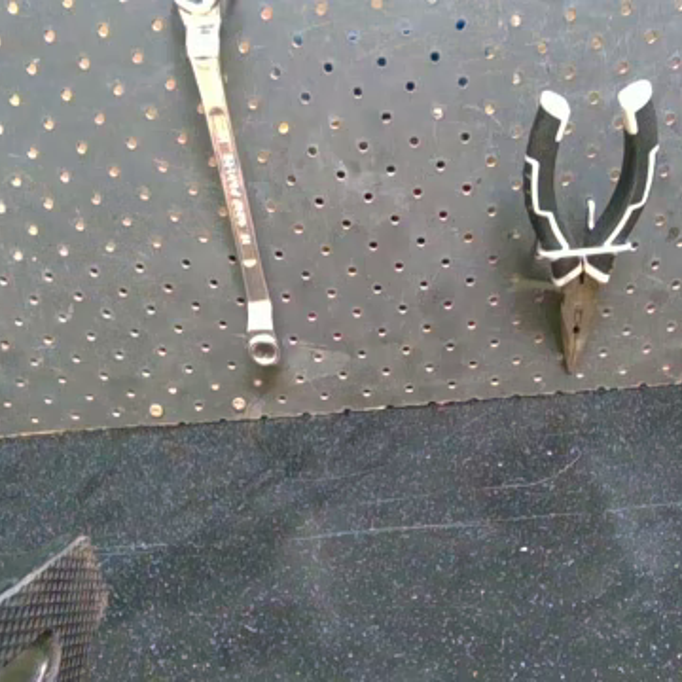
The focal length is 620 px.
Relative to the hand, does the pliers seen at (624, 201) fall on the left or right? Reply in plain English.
With the gripper as reference, the pliers seen at (624, 201) sits to the right.
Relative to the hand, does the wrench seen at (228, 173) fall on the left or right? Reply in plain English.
With the gripper as reference, the wrench seen at (228, 173) sits to the left.
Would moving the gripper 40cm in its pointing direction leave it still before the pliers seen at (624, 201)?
nope
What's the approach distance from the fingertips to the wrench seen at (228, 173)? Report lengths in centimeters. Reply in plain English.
The wrench seen at (228, 173) lies ahead of the gripper tips, along the gripper axis, by 24cm.
